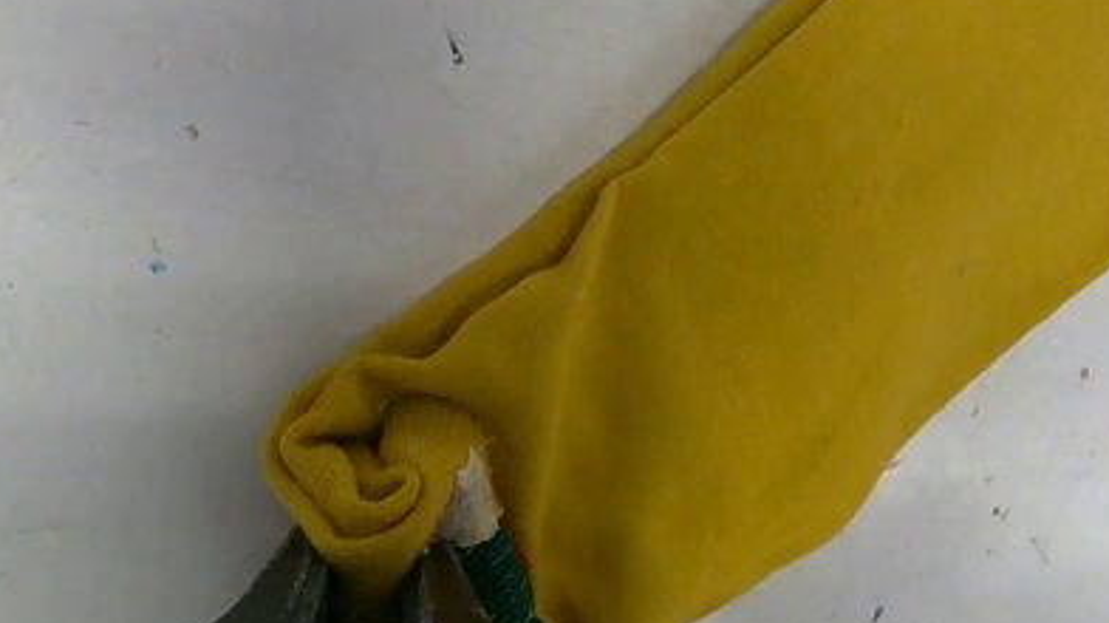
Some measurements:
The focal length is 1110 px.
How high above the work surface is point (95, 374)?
It's 0.0 centimetres up.
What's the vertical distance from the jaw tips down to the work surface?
The tips are 1.7 centimetres up.
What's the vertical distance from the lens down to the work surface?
The camera is at 13.8 centimetres.
